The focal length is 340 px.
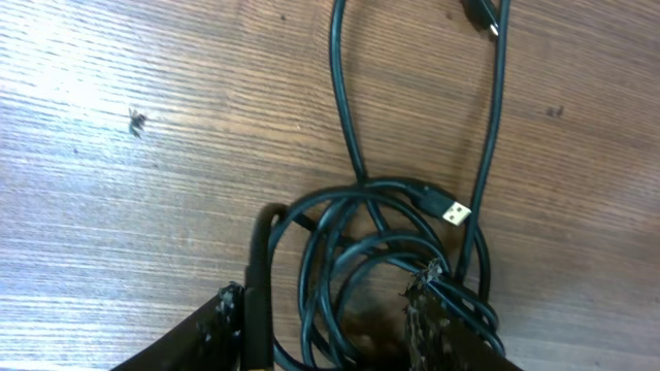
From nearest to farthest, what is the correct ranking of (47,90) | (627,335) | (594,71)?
(47,90)
(594,71)
(627,335)

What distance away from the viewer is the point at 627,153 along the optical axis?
0.691 feet

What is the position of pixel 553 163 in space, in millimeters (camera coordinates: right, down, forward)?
(135, -14, 201)

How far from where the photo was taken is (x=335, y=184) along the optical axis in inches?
6.97

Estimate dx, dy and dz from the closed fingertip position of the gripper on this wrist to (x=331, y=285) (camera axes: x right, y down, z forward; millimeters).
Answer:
(1, 20, 87)

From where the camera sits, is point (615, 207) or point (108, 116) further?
point (615, 207)

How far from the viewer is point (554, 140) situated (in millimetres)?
200

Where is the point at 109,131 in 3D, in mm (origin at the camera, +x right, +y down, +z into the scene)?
(-103, -26, 154)

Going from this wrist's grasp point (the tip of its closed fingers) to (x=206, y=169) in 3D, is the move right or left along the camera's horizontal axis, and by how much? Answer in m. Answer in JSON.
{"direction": "left", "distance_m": 0.060}

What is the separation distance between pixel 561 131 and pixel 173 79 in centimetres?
21.9

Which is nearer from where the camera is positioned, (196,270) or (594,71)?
(196,270)

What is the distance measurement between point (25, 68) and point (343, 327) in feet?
0.645

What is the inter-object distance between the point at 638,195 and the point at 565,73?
97mm

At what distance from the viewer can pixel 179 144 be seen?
0.161 metres

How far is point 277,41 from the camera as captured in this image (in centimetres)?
16.5

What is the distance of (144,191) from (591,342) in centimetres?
28.7

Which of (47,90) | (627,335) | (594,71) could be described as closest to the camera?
(47,90)

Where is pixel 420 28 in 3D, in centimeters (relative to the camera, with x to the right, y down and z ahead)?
(4.8, -8.5, 17.8)

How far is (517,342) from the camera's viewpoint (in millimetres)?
208

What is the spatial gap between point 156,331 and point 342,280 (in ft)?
0.321

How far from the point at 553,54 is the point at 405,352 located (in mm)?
195

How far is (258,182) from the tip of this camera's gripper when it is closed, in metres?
0.090

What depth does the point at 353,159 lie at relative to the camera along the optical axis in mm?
176

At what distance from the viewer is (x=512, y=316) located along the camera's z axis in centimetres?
20.5

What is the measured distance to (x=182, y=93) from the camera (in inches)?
6.25

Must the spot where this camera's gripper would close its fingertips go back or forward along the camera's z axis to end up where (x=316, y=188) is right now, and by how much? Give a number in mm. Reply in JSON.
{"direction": "forward", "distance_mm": 80}
